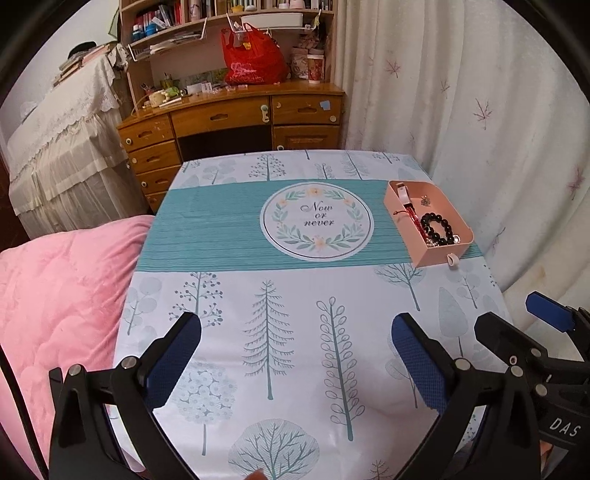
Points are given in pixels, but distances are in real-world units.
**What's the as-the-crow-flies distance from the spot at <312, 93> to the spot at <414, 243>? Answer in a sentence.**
The actual distance between the spot at <312, 93> and the spot at <414, 243> is close to 88 cm.

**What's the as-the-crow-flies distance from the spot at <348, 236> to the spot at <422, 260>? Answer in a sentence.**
The actual distance between the spot at <348, 236> and the spot at <422, 260> is close to 13 cm.

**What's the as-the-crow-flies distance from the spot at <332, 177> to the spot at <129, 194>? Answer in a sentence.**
The actual distance between the spot at <332, 177> and the spot at <129, 194> is close to 126 cm.

